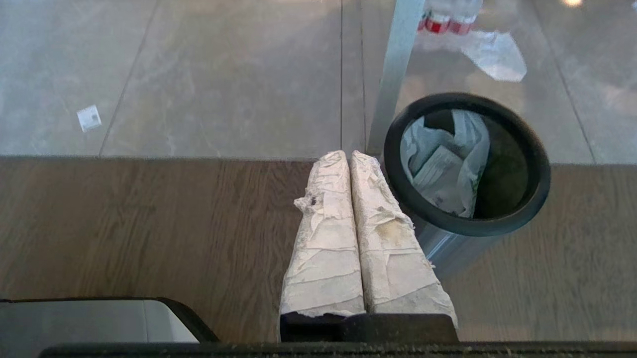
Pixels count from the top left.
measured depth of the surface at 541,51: 94.8 centimetres
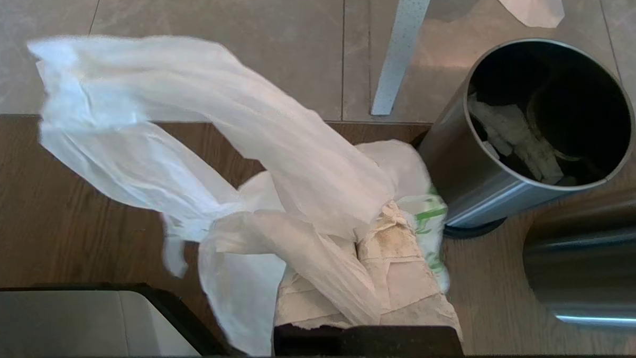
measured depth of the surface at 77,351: 37.9 centimetres
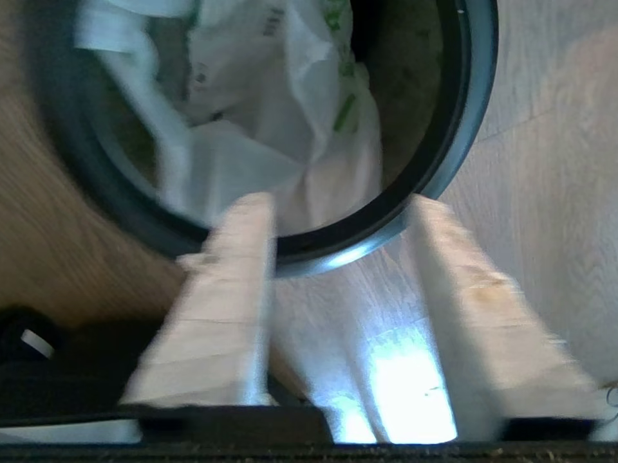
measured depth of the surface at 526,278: 76.4 centimetres
